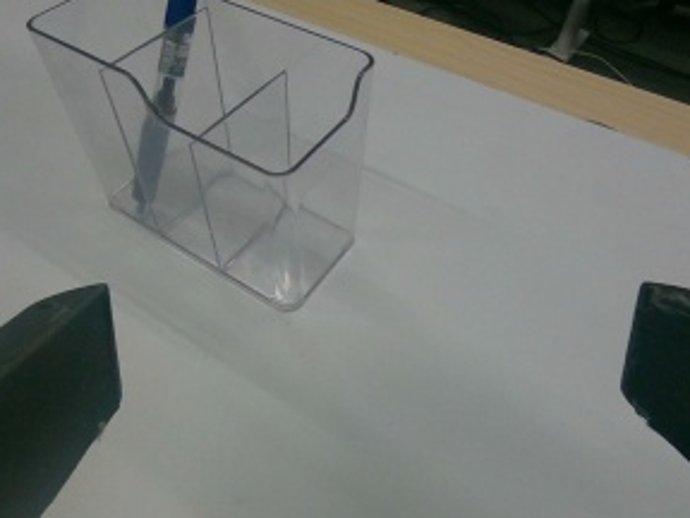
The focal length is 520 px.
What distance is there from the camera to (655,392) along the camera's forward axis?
8.1cm

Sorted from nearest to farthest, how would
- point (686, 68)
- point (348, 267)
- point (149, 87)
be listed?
point (149, 87)
point (348, 267)
point (686, 68)

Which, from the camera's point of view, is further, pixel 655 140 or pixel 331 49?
pixel 655 140

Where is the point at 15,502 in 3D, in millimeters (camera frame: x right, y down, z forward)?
(-40, 30, 60)

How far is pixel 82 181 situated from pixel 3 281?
0.238ft

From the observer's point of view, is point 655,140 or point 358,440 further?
point 655,140

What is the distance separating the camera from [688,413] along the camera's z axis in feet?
0.249

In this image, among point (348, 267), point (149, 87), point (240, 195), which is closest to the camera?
point (240, 195)

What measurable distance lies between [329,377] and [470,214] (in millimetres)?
122

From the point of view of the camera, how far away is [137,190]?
241 millimetres

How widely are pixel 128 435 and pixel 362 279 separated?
0.406ft

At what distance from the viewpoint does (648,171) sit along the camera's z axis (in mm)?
311

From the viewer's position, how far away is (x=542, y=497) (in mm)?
197

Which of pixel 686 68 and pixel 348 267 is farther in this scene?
pixel 686 68

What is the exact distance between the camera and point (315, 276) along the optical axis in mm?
246

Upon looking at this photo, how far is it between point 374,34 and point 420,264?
25.5 cm

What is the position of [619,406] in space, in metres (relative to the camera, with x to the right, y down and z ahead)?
(0.114, 0.062, 0.221)

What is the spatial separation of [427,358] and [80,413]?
0.175m

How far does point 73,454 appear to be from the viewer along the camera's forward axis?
71mm

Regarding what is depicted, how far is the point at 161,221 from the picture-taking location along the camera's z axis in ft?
0.813

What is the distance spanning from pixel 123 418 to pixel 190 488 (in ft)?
0.134

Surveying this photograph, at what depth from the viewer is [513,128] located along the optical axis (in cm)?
33.0

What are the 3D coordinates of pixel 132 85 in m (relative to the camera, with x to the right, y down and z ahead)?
(-0.075, -0.061, 0.181)
